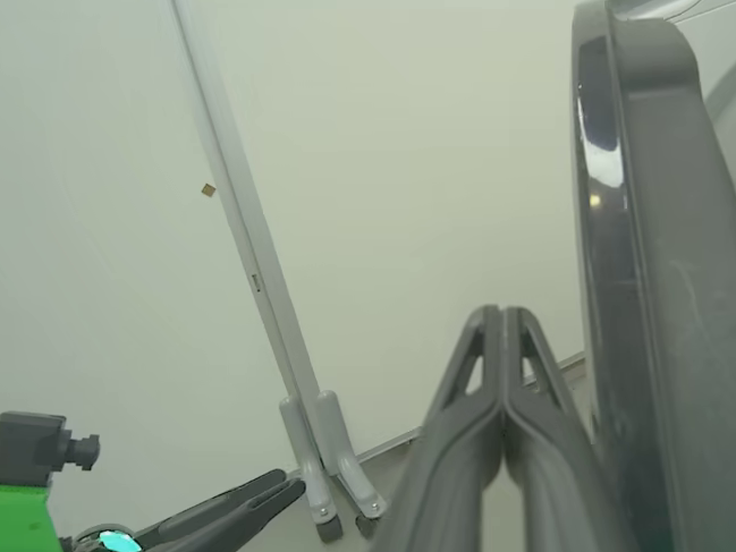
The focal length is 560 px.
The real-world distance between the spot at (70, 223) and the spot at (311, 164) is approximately 0.354m.
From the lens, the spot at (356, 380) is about 1.009m away.
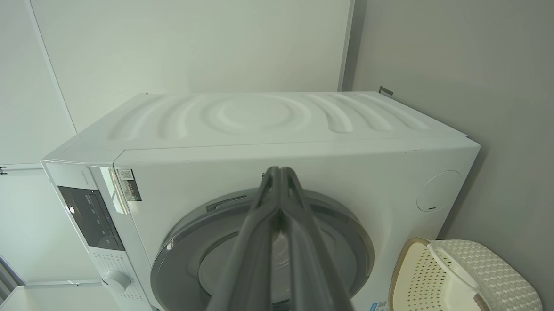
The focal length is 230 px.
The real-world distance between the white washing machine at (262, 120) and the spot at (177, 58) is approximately 0.536m.
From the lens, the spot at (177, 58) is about 0.825m away.
